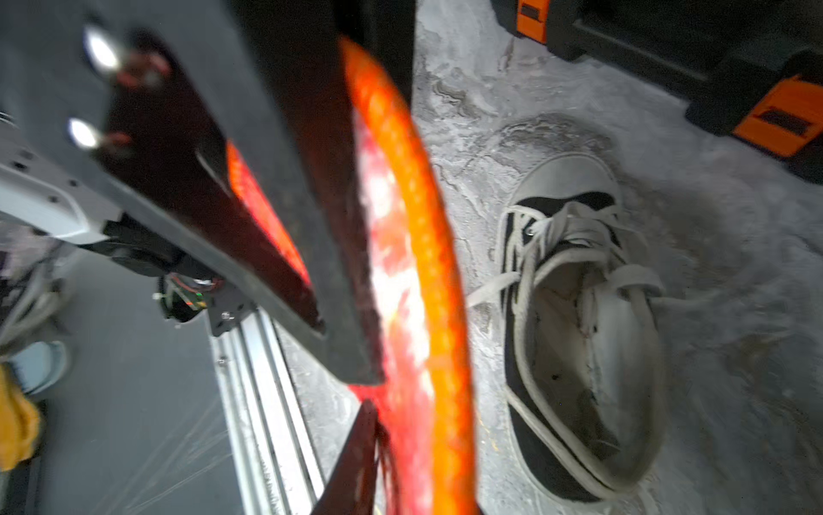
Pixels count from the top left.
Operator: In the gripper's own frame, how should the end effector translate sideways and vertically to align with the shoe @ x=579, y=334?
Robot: right 135 millimetres, down 61 millimetres
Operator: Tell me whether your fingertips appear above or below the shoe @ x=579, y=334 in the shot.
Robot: below
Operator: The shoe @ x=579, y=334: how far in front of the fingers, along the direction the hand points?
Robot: 108 millimetres
